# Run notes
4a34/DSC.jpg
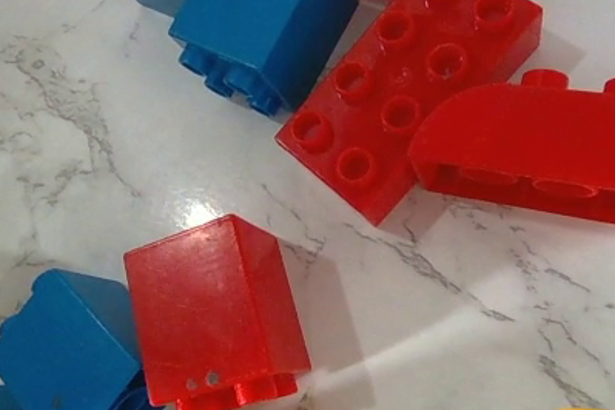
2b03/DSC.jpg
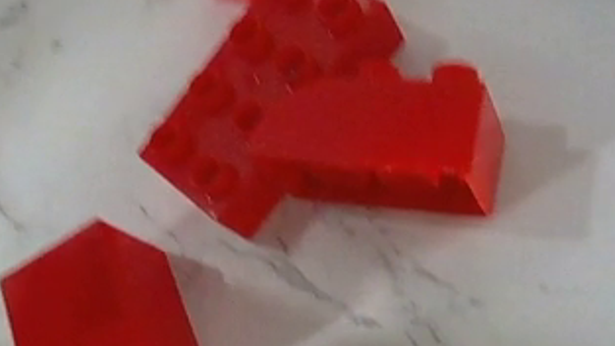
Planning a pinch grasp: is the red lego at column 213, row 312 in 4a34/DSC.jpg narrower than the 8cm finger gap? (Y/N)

Y

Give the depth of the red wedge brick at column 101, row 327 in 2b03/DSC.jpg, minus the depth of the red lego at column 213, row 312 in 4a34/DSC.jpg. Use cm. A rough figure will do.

3cm

